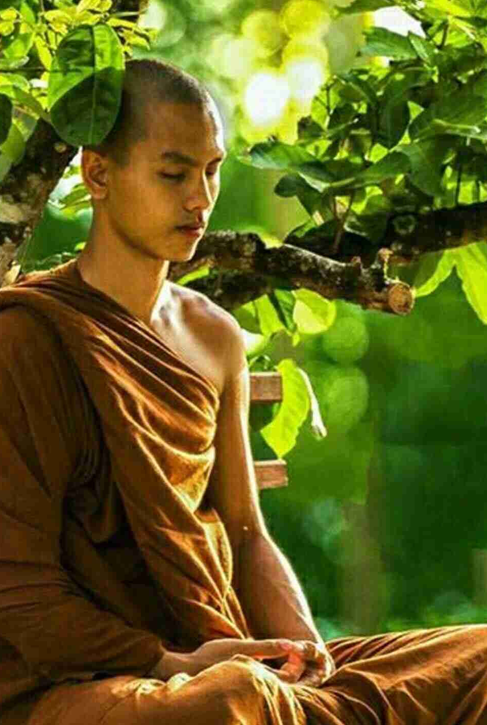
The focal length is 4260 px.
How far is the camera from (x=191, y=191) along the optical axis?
5.37 meters

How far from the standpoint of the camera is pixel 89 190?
215 inches

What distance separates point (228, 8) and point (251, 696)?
916cm

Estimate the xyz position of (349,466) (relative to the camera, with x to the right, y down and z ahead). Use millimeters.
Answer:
(342, 335, 13734)

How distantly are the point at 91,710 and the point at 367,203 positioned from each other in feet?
6.35

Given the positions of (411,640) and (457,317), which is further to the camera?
(457,317)

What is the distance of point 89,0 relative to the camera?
5.67 m

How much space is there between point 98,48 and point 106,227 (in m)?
0.23

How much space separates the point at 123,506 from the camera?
207 inches

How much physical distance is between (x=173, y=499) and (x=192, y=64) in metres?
8.57

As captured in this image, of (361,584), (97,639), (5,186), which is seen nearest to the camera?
(97,639)

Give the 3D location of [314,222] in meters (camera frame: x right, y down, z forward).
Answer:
(0.11, -0.22, 6.79)

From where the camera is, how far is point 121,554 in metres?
5.30

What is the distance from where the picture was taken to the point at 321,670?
530 cm

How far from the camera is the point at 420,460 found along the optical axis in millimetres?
13688

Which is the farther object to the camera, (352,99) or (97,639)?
(352,99)

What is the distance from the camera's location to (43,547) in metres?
5.04

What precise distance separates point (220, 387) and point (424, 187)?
72 cm

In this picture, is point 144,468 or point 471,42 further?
point 471,42

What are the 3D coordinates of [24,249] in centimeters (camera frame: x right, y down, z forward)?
(-33, -17, 644)

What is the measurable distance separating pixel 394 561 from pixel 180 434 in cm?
819

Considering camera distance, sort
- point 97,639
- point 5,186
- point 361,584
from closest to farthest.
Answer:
point 97,639
point 5,186
point 361,584

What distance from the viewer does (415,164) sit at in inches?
245
